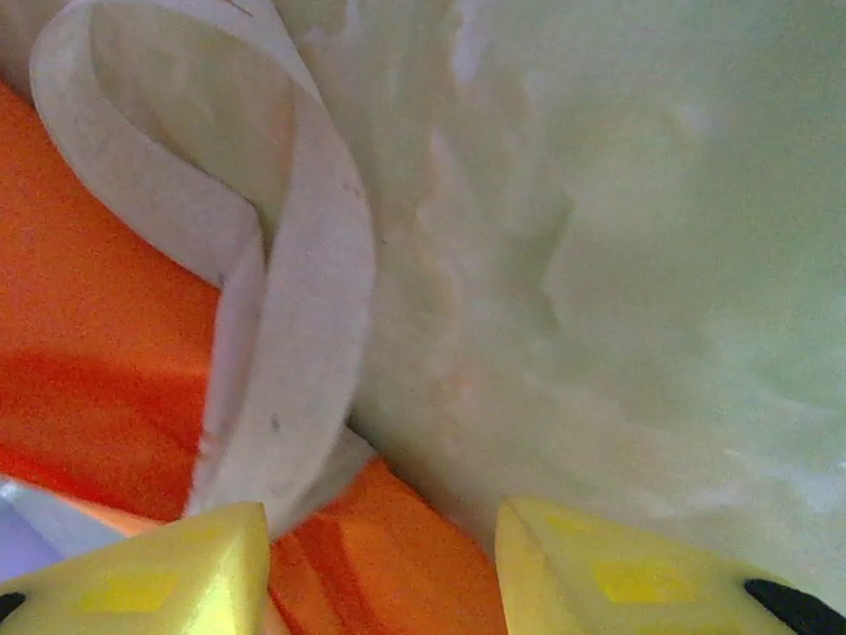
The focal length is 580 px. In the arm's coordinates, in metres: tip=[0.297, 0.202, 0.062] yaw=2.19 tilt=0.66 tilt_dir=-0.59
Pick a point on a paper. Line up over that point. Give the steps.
Paper: at (24, 269)
Spot straight below the gripper: (515, 354)
Gap right in the picture ~ -0.100 m
Gap up in the picture ~ 0.012 m
Picture right, in the arm's axes = (cos(yaw), sin(yaw)) = (cos(2.19), sin(2.19)) = (-0.580, 0.814)
Picture up, in the arm's axes = (-sin(yaw), cos(yaw)) = (-0.814, -0.580)
Move = gap right * picture right + gap up * picture up = -0.100 * (-0.580, 0.814) + 0.012 * (-0.814, -0.580) = (0.048, -0.088) m
New position = tip + move = (0.297, 0.202) + (0.048, -0.088) = (0.345, 0.114) m
Length of the move = sqrt(0.048**2 + (-0.088)**2) = 0.100 m
Lined up already (within 0.02 m)? 0.100 >= 0.02, so no
